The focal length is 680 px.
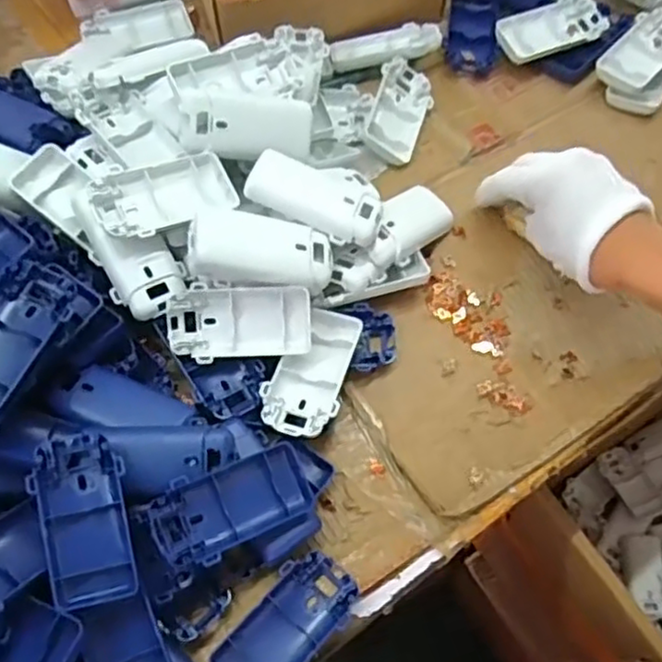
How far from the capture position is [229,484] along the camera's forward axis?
1.325ft

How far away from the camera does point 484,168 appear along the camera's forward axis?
58.0 cm

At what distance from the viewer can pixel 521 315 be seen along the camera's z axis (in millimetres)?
516

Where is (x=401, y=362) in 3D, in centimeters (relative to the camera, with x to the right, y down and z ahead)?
(5.1, 2.5, 49.6)

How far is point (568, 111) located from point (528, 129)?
0.131 feet

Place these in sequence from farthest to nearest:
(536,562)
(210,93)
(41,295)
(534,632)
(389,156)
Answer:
(534,632)
(536,562)
(389,156)
(210,93)
(41,295)

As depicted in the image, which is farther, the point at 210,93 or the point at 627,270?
the point at 210,93

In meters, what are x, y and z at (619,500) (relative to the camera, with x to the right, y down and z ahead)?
(0.335, 0.200, 0.777)

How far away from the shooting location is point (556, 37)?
2.042 feet

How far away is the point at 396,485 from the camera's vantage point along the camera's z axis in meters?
0.45

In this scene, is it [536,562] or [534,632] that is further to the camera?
[534,632]

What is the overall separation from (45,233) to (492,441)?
0.33 m

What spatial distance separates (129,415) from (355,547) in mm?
168

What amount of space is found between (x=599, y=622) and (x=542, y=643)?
201 millimetres

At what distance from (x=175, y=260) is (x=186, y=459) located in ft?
0.48

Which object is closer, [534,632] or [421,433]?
[421,433]

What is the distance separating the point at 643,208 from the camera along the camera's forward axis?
18.24 inches

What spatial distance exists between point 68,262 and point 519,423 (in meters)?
0.32

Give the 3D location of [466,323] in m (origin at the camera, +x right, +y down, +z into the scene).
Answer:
(0.100, -0.003, 0.509)

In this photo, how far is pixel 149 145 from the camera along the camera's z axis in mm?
512

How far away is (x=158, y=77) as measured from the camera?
0.51m

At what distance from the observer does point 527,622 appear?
75.1 centimetres

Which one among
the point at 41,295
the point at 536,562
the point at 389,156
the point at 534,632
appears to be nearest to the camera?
the point at 41,295
